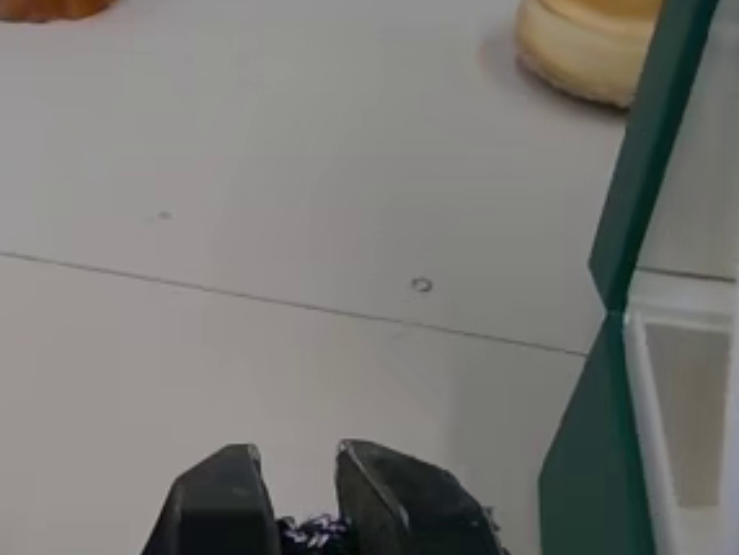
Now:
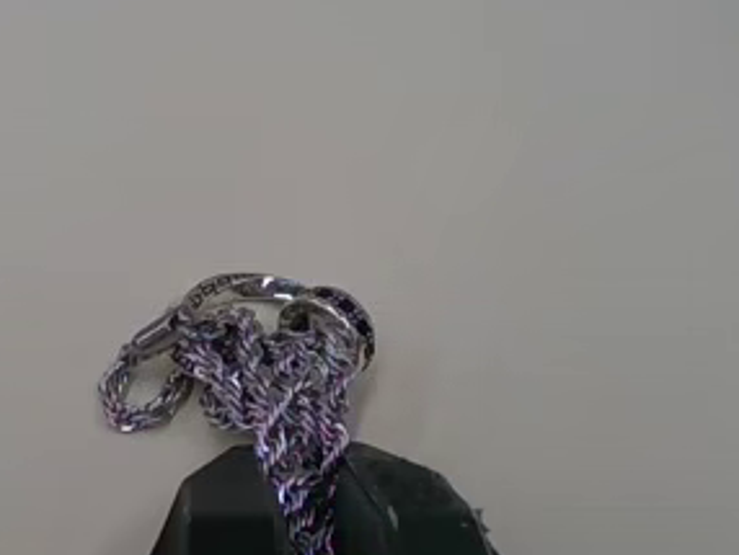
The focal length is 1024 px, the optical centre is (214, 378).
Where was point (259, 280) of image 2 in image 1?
out of view
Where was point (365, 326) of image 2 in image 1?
out of view
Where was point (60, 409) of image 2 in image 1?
out of view
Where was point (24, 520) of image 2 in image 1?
out of view
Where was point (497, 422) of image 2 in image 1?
out of view
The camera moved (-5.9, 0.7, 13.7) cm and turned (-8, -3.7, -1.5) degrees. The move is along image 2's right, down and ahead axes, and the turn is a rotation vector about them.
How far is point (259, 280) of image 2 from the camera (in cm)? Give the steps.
In image 1: out of view, so can't triangulate
Depth by eye ≈ 11.4 cm
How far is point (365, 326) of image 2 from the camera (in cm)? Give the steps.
In image 1: out of view, so can't triangulate
Depth by eye ≈ 10.9 cm
